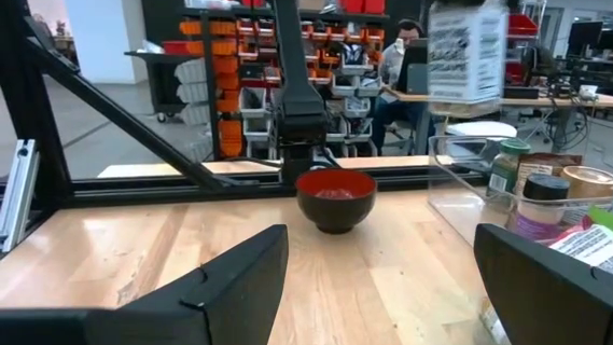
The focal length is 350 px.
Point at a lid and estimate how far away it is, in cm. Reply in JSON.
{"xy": [546, 187], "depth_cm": 37.7}
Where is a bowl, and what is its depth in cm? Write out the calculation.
Location: (331, 203)
Opposite edges: (297, 201), (374, 201)
Span in pixels = 374 − 297 = 77 px
Actual span ≈ 10.2 cm
Distance = focal length × actual span ÷ span in pixels = 350 × 10.2 ÷ 77 = 46.4 cm
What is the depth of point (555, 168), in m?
0.445
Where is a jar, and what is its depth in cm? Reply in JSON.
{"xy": [515, 148], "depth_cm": 49.5}
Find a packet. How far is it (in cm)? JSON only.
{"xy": [540, 163], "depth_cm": 45.4}
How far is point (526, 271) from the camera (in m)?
0.080
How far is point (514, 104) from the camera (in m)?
2.301
